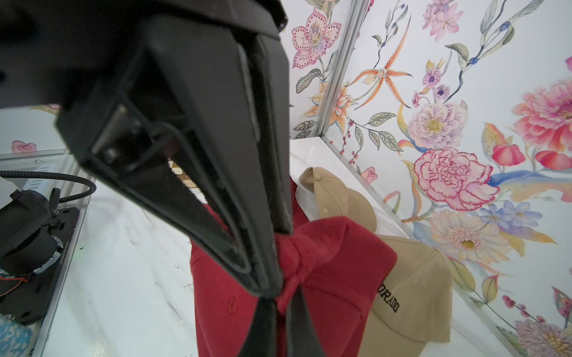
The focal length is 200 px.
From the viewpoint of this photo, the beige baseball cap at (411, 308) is 0.336 metres away.
